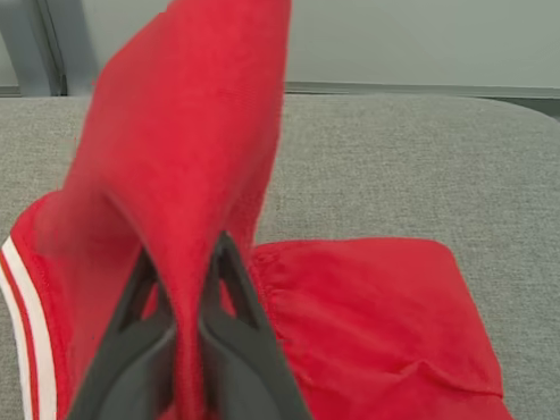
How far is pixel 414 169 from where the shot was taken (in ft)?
1.15

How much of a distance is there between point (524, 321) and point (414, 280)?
0.08 meters

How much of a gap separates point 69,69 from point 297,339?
1.677 ft

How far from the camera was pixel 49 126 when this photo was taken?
1.056 ft

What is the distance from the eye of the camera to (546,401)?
0.29m

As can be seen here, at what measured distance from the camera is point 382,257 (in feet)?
0.90

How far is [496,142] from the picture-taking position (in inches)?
14.72

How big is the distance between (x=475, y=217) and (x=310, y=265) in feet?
0.41

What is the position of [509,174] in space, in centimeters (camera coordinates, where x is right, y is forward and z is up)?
(13.4, 36.3, 2.2)

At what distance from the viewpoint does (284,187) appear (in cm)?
32.7

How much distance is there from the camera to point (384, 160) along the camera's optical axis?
1.150 feet

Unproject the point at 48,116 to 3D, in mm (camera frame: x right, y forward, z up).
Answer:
(-142, 327, 59)

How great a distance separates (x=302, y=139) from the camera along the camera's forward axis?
35.0cm

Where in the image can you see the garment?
[190,136]
